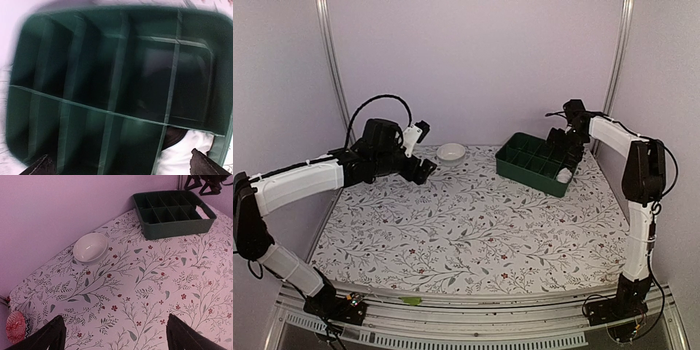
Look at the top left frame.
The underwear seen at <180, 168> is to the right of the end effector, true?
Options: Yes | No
Yes
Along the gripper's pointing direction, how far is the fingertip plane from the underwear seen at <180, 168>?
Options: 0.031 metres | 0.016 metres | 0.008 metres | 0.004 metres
0.031 metres
